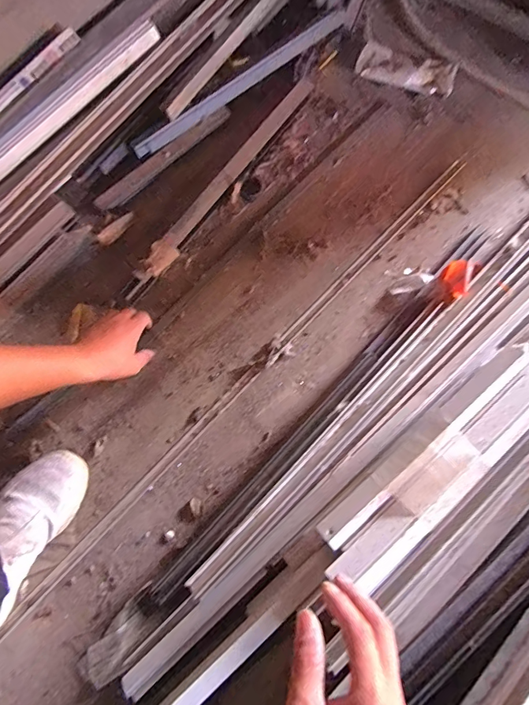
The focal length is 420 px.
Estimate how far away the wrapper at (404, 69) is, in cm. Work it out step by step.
Opposite edges: (357, 56), (453, 84)
Physical span ≈ 19.2 cm
Span in pixels = √((453 − 357)² + (84 − 56)²) = 100 px
Distance = focal length × physical span / span in pixels = 420 × 19.2 / 100 = 80.6 cm
